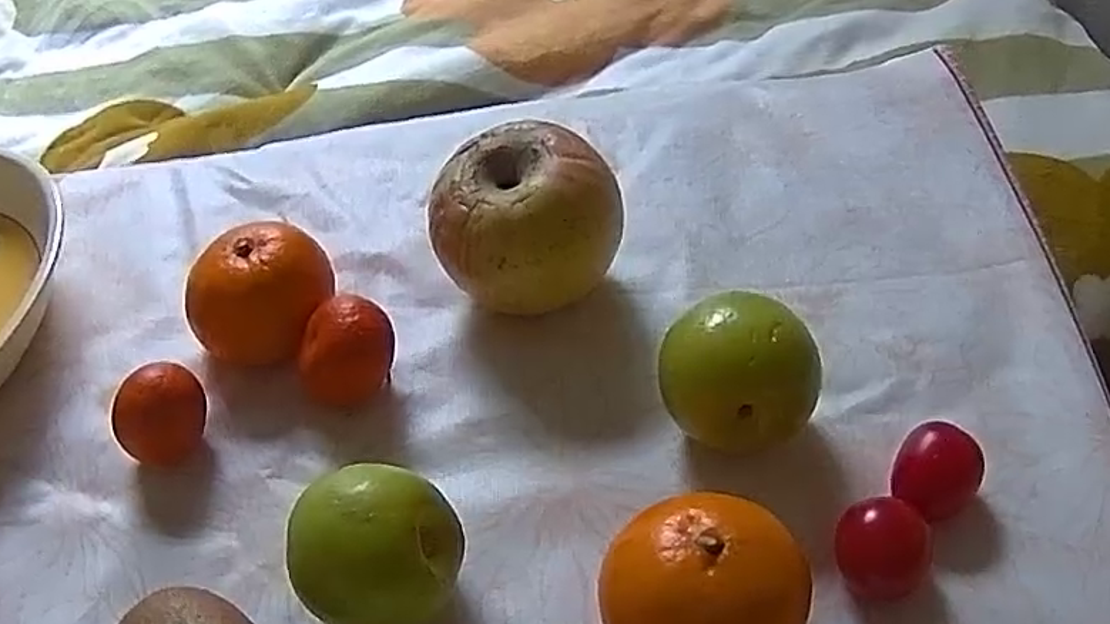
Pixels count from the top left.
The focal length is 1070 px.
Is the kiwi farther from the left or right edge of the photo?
Right.
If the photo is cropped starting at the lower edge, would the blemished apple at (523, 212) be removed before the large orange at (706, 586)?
No.
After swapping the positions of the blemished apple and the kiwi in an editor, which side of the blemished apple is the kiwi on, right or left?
Right.
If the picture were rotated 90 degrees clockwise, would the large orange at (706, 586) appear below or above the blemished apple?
Below.
